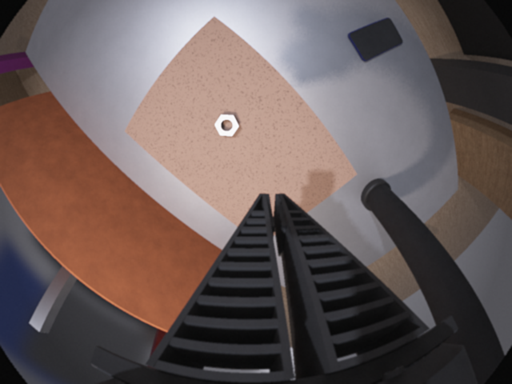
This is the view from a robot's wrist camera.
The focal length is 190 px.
[request] Robot hand: nearer to the phone or to the nut? Tell me briefly.
[reply] closer: the nut
[request] Which of pixel 349,177 and pixel 399,112 sits nearer to my fingertips? Answer in a sentence.
[reply] My pick is pixel 349,177.
[request] Give me the side offset to pixel 176,48, measured from the fingertips. In inches, please. Answer in a sentence.
[reply] It's 6.1 in left.
